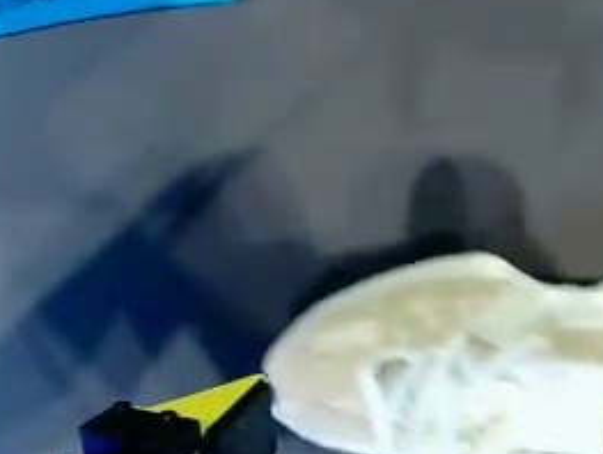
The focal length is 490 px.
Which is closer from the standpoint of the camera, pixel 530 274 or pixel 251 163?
pixel 530 274

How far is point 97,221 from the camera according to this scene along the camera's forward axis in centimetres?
33.0

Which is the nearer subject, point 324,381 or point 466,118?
point 324,381

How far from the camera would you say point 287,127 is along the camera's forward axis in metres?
0.294

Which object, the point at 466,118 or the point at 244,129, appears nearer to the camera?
the point at 466,118

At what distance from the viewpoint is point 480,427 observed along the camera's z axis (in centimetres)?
18.9

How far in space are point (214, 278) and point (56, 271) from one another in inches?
5.55

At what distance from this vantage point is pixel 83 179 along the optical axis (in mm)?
332

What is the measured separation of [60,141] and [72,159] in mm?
20

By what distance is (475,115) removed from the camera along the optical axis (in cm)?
26.7

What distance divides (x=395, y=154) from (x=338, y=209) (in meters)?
0.047

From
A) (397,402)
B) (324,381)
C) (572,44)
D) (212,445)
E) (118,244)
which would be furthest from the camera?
(118,244)

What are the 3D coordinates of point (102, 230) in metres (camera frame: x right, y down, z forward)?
(-0.146, 0.004, 0.329)

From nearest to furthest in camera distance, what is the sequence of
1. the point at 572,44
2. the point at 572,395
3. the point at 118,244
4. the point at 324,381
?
the point at 572,395 < the point at 324,381 < the point at 572,44 < the point at 118,244

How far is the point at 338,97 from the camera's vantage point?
287 millimetres

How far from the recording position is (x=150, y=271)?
1.052 ft

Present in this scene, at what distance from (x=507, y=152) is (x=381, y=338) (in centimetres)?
13.5

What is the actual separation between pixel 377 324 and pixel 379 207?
0.081 m

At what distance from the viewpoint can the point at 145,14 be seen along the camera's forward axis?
31.8cm

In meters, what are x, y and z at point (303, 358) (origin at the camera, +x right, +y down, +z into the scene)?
(-0.001, 0.065, 0.237)

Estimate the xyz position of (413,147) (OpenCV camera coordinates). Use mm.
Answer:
(65, -47, 277)

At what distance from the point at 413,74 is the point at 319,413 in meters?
0.199

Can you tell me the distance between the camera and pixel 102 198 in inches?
12.94
